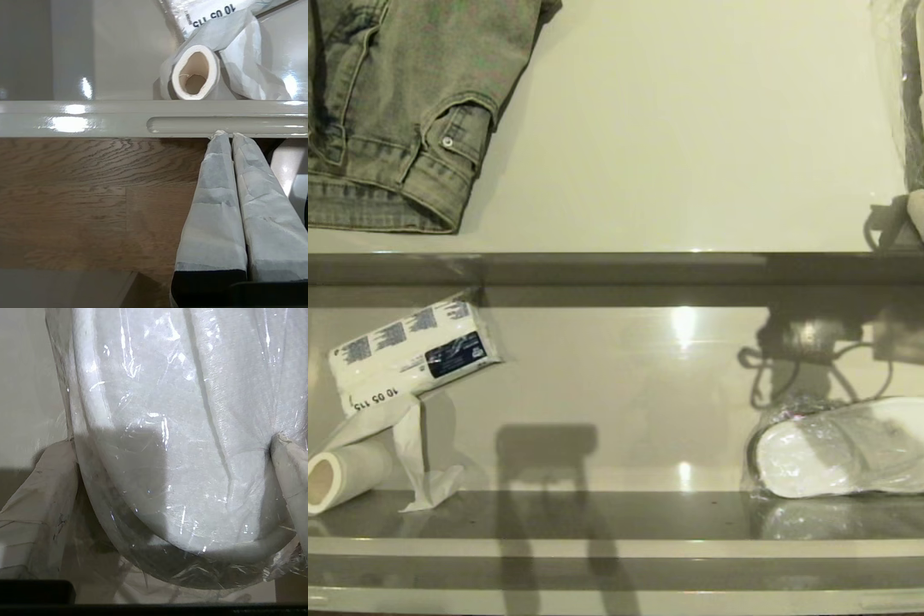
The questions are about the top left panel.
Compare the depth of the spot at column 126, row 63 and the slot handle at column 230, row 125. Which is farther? The spot at column 126, row 63.
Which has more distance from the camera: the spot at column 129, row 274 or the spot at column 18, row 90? The spot at column 129, row 274.
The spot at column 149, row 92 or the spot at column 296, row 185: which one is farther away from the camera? The spot at column 296, row 185.
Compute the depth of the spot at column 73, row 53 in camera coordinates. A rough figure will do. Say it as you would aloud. Forty-five centimetres.
